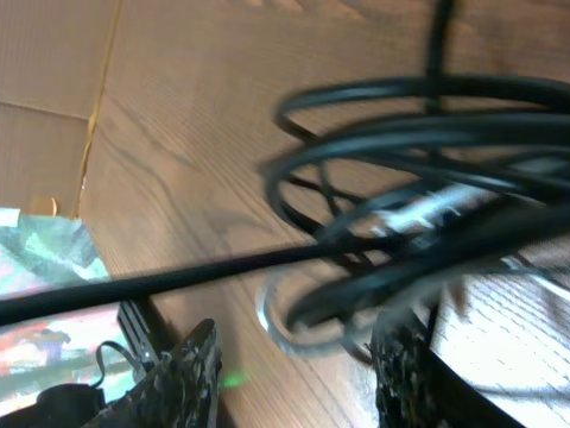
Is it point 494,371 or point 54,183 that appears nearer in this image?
point 494,371

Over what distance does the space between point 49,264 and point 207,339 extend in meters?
0.92

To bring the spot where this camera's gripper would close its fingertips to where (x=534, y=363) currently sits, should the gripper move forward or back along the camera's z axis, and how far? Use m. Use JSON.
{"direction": "forward", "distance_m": 0.095}

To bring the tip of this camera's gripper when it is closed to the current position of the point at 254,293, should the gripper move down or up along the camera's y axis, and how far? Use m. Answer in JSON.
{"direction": "down", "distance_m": 0.039}

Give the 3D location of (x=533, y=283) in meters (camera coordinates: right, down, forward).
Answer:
(0.125, 0.035, 0.192)

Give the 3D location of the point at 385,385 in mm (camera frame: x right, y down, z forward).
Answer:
(17, 30, 66)

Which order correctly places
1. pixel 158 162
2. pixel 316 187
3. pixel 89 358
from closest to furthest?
pixel 316 187, pixel 158 162, pixel 89 358

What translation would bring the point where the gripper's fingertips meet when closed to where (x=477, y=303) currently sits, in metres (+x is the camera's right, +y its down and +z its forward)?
(0.106, 0.015, 0.117)

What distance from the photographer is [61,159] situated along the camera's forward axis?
29.84 inches

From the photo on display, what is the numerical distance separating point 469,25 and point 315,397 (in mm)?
275

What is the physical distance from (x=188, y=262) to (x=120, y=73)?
1.327 ft

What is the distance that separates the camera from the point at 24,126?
2.283ft

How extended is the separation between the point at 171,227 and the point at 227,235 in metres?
0.13

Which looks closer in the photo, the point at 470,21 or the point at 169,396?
the point at 169,396

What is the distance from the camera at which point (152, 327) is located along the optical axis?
47.8 cm

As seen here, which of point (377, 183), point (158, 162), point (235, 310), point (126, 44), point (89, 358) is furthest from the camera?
point (89, 358)

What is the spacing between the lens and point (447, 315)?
8.80 inches

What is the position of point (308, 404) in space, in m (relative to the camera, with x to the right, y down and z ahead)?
(0.018, 0.149, 0.301)

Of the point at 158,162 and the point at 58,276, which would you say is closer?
the point at 158,162

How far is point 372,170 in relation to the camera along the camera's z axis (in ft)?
0.88

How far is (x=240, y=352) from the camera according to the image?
37.0 centimetres

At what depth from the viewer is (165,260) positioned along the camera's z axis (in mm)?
497

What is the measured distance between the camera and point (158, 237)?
51.6 centimetres

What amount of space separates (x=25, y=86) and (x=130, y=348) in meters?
0.50

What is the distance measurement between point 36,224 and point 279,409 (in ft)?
2.31

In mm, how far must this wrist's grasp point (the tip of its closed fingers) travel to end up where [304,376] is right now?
231

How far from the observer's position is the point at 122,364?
1.505 ft
